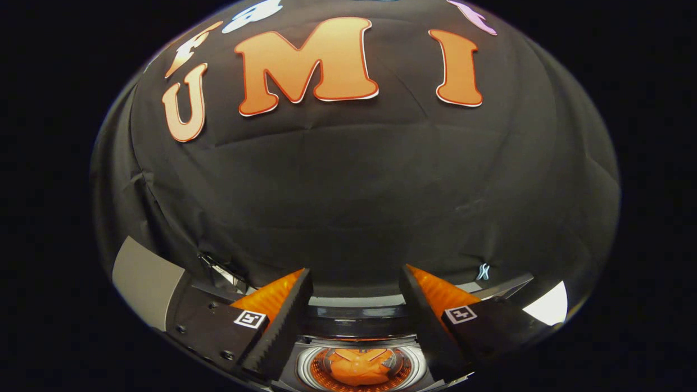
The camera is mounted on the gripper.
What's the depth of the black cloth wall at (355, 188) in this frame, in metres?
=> 0.577 m.
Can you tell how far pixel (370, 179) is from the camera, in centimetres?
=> 56.0 cm.
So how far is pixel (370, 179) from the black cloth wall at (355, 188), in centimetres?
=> approx 5.9 cm
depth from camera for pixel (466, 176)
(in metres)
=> Depth: 0.552 m.
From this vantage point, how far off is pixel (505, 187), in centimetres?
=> The depth is 57.4 cm.
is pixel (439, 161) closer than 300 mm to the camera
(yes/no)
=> No.
